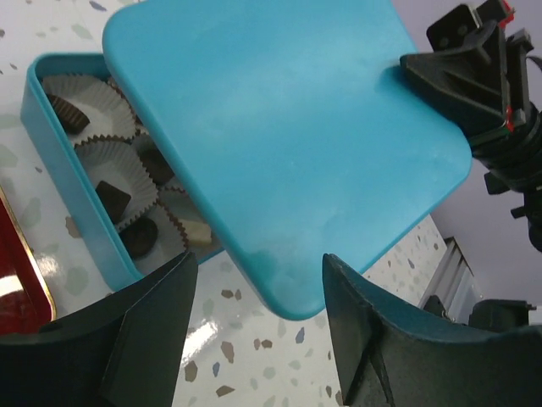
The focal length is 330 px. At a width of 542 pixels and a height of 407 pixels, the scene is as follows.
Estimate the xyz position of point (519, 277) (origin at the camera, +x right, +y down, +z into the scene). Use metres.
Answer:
(0.497, 0.146, 0.666)

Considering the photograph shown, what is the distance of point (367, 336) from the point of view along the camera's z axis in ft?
0.267

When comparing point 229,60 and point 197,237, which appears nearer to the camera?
point 229,60

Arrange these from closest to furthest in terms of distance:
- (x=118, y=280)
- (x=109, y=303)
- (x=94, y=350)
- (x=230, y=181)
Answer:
(x=94, y=350)
(x=109, y=303)
(x=230, y=181)
(x=118, y=280)

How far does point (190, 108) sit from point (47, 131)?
5.36 inches

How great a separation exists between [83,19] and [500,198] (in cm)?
72.0

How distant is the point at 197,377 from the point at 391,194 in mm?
220

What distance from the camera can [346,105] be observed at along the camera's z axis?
19.5 centimetres

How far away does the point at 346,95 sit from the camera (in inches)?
7.71

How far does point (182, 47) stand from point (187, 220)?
0.174m

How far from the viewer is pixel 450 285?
25.04 inches

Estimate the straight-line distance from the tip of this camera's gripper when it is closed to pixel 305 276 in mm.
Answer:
34

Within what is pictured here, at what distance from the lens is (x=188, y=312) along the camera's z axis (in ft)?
0.438

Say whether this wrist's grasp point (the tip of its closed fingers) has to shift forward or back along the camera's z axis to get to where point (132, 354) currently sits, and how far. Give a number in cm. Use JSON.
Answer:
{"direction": "back", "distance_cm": 6.7}

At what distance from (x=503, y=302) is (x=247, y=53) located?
45.3cm

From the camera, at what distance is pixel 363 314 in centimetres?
8.5

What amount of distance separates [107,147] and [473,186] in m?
0.658

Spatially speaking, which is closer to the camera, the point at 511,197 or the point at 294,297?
the point at 294,297

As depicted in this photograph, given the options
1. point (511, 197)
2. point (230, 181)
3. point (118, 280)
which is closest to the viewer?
point (230, 181)

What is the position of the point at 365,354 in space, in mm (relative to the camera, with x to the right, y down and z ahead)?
(23, 38, 83)

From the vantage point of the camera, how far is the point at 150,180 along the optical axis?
0.281 m

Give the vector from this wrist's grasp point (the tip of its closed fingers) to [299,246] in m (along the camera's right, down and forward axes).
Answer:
(0.020, -0.004, 0.023)

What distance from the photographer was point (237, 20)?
0.176m

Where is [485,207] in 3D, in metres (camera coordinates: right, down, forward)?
(0.420, 0.002, 0.656)

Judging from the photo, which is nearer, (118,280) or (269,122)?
(269,122)

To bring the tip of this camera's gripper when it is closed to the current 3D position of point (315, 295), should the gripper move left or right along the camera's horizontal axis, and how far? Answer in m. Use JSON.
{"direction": "right", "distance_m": 0.028}

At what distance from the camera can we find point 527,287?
664 mm
